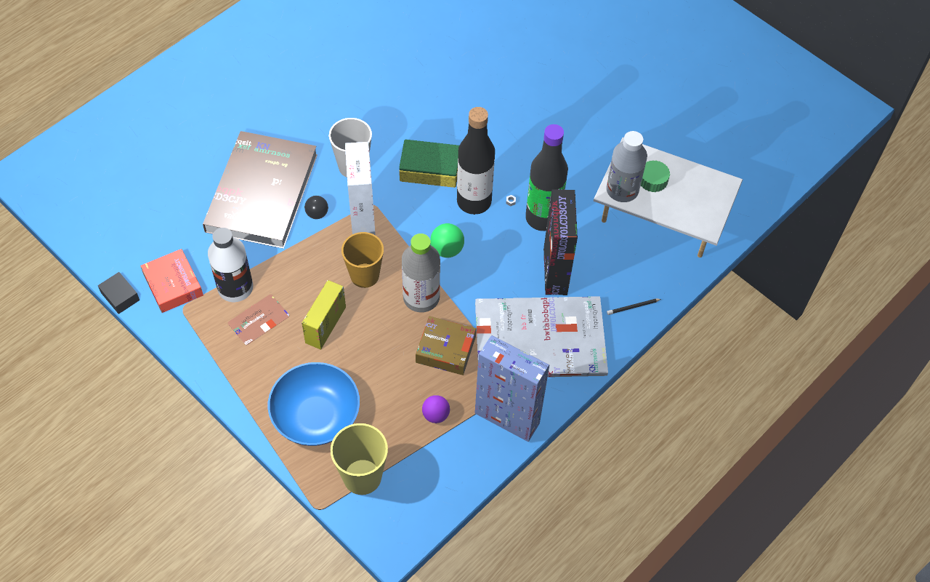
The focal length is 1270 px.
The image puts the cup at [360, 457] at a depth of 1.91 m.
The image puts point [691, 168] at a depth of 2.13 m.
The image puts the block at [118, 292] at a depth of 2.04 m.
The image puts the bowl at [313, 403] at a depth of 1.96 m.
The image puts point [454, 350] at a depth of 1.99 m.
The image puts point [927, 493] at a depth of 2.73 m.
